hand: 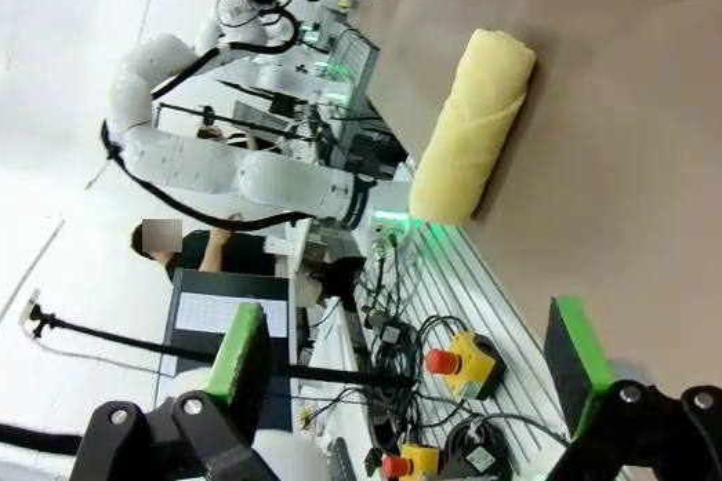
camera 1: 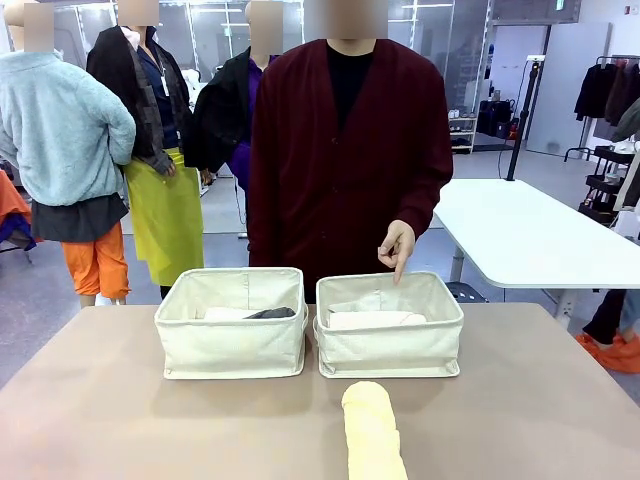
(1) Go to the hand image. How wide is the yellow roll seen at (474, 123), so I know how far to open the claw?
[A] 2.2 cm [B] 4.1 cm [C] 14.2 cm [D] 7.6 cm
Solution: [D] 7.6 cm
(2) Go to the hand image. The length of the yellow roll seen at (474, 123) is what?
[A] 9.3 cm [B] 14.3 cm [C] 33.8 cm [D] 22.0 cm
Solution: [D] 22.0 cm
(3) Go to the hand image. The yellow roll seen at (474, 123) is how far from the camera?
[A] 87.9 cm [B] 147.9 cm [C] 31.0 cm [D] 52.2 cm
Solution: [D] 52.2 cm
